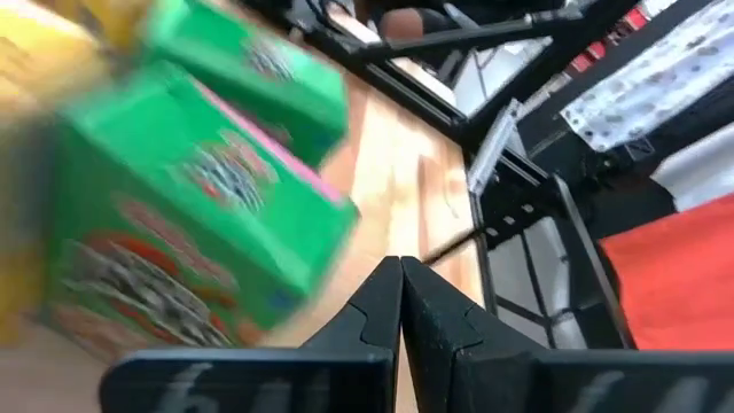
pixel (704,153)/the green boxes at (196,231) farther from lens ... pixel (704,153)
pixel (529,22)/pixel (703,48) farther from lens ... pixel (703,48)
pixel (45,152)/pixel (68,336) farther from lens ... pixel (68,336)
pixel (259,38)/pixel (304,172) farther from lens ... pixel (259,38)
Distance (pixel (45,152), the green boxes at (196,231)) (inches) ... 1.6
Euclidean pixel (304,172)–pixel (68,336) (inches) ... 5.3
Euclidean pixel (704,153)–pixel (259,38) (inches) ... 106.5
